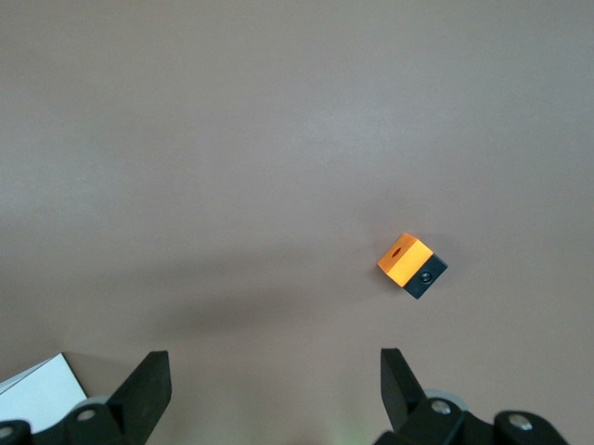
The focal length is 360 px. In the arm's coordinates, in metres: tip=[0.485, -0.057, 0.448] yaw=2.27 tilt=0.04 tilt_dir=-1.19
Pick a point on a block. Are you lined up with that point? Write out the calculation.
Block: pixel (409, 263)
Where the gripper would land: (300, 231)
Error right in the image ~ 0.167 m
Error up in the image ~ -0.041 m
Image right, in the arm's axes = (cos(yaw), sin(yaw)) = (cos(2.27), sin(2.27)) = (-0.644, 0.765)
Image up, in the arm's axes = (-sin(yaw), cos(yaw)) = (-0.765, -0.644)
Move = error right * image right + error up * image up = 0.167 * (-0.644, 0.765) + (-0.041) * (-0.765, -0.644) = (-0.076, 0.154) m
New position = tip + move = (0.485, -0.057) + (-0.076, 0.154) = (0.409, 0.097) m
Distance to move = sqrt((-0.076)**2 + 0.154**2) = 0.172 m
Lined up (within 0.02 m)? 0.172 >= 0.02, so no
